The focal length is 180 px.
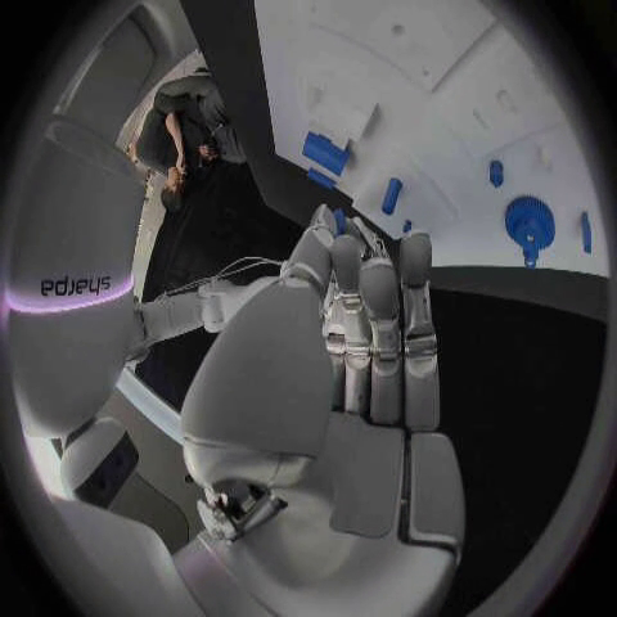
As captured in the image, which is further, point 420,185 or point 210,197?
point 210,197

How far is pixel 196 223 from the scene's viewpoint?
98.1 cm

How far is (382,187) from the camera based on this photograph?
205 millimetres

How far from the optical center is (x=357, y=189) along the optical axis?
0.822 feet

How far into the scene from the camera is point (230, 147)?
817mm

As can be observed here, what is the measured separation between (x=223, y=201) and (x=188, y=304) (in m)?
0.91

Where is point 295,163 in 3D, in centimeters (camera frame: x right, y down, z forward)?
(-3.2, -21.6, 27.8)

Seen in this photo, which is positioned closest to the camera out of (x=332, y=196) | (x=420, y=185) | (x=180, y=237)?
(x=420, y=185)

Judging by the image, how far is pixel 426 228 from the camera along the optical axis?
0.22 m

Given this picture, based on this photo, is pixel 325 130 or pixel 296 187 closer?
pixel 325 130

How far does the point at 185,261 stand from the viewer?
3.208 ft

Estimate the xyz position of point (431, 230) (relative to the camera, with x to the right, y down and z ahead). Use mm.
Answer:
(184, -98, 221)

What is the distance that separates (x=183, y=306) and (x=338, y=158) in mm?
466

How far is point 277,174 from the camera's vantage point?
340 mm

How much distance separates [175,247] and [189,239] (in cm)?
11.3

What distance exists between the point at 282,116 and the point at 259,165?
0.615 ft

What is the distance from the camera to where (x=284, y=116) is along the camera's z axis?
0.17 m

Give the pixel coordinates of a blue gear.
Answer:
(530, 223)
